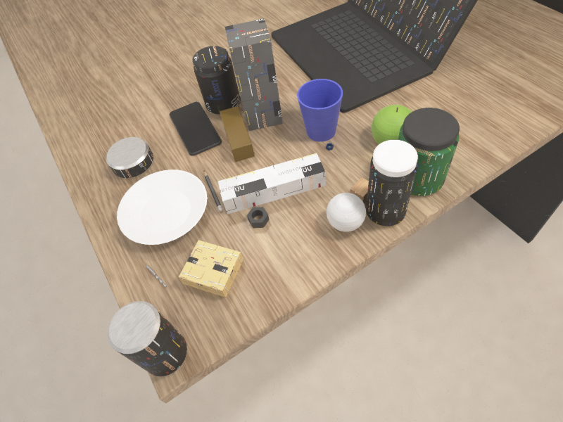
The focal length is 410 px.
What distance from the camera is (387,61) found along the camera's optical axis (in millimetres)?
908

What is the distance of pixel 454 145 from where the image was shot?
2.062 ft

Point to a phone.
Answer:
[195,129]

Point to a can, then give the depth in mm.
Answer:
(147, 338), 494 mm

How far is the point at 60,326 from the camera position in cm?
145.1

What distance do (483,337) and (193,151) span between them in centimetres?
105.1

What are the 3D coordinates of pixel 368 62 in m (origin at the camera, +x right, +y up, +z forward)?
(0.192, 0.327, 0.912)

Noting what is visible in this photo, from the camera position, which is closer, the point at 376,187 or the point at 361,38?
the point at 376,187

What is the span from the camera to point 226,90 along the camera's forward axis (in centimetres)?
83.7

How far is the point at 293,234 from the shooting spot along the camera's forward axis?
0.697m

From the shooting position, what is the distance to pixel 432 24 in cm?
86.6

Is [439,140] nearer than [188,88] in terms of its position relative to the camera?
Yes

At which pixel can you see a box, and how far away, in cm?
[211, 268], 64.7 cm

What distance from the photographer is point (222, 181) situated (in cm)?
72.7

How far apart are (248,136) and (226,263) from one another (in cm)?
26.6

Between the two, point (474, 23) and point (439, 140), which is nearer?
point (439, 140)

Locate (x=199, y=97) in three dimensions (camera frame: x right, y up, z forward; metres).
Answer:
(-0.184, 0.255, 0.928)

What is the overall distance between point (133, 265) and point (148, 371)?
0.650 feet

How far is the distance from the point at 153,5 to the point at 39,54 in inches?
13.19

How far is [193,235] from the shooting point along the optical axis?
71.8 cm

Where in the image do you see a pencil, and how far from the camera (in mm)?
(213, 192), 759 mm
